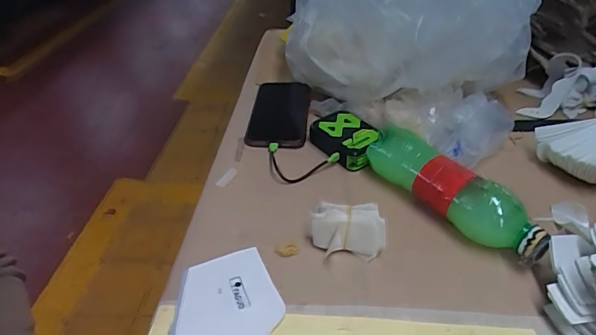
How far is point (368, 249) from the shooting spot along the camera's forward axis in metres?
0.401

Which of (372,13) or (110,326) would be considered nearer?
(372,13)

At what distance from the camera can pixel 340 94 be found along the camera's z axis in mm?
579

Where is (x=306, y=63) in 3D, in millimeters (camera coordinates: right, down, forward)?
(12, -143, 588)

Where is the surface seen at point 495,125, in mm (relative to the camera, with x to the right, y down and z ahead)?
(235, -49, 508)

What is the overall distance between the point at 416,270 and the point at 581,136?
0.857ft

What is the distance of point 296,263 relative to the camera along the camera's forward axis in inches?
15.83

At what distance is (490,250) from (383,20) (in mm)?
273

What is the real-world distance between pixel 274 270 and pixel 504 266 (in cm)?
21.2

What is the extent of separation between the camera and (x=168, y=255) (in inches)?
49.93

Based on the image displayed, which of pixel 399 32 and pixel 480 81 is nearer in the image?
pixel 399 32

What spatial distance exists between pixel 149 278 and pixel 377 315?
39.56 inches

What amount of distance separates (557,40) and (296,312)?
57.8cm

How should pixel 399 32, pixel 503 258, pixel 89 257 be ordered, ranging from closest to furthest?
pixel 503 258 → pixel 399 32 → pixel 89 257

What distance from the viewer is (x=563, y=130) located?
494 millimetres

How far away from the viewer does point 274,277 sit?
15.45 inches

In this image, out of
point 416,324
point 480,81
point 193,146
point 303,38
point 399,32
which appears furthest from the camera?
point 193,146

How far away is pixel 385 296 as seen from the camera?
372mm

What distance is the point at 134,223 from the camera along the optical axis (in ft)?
4.581

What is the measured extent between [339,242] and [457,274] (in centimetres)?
11.0

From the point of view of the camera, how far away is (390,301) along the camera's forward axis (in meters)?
0.369

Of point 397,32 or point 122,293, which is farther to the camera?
point 122,293

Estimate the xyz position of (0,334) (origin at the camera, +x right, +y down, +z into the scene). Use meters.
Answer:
(-0.207, 0.116, 0.297)
